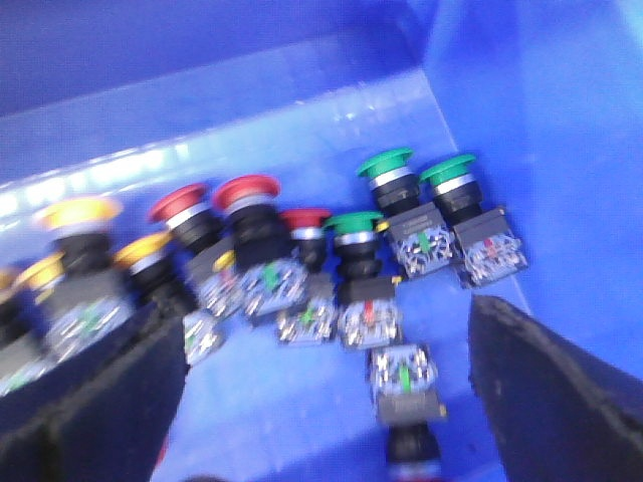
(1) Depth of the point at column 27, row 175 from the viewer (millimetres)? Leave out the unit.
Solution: 305
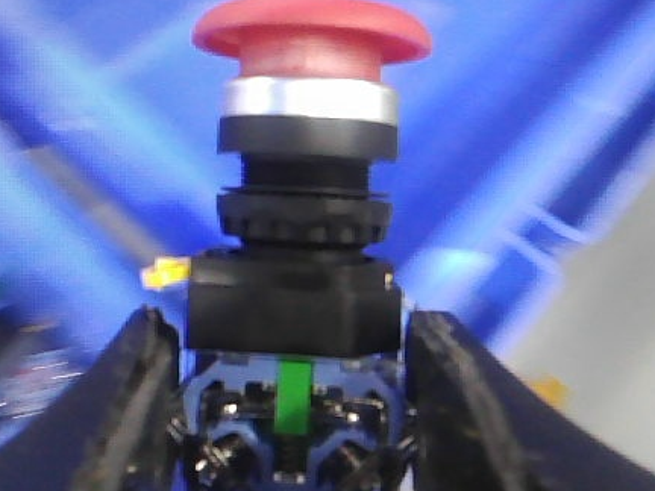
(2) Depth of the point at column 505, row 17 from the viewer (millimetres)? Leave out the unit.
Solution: 554
